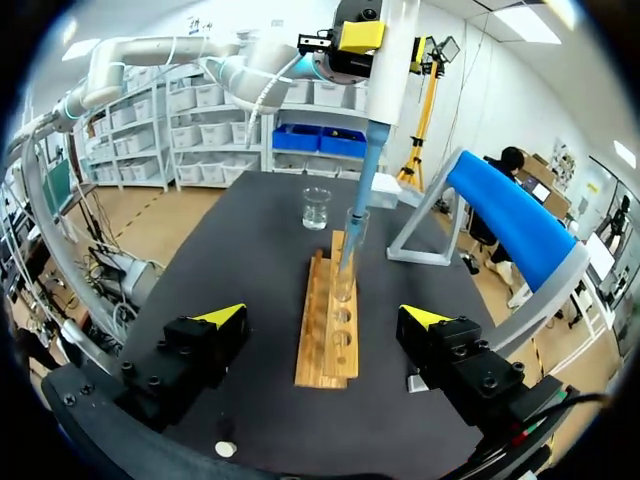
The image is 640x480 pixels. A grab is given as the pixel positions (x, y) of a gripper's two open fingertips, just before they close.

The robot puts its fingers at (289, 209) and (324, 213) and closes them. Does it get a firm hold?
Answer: No

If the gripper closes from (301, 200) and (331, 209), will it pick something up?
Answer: Yes

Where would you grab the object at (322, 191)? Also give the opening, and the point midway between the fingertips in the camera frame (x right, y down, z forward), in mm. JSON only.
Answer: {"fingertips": [[298, 204], [333, 208]], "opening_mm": 83, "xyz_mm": [-19, -63, 490]}

